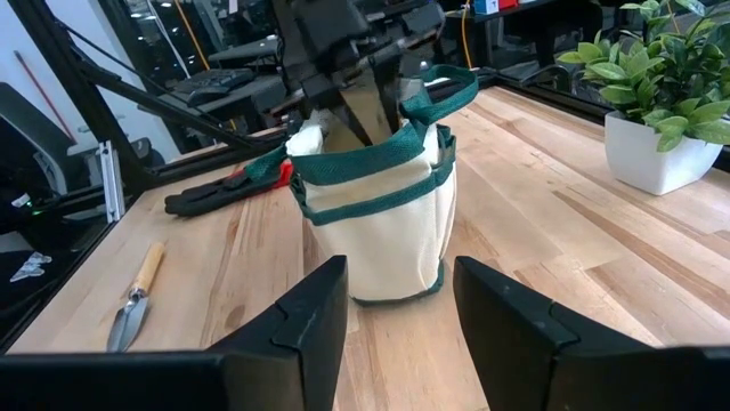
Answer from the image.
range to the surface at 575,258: 12 inches.
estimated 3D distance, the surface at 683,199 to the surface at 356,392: 13 inches.
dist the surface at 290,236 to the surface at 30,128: 82 inches.
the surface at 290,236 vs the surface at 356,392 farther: The surface at 290,236.
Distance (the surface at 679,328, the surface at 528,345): 9 inches.
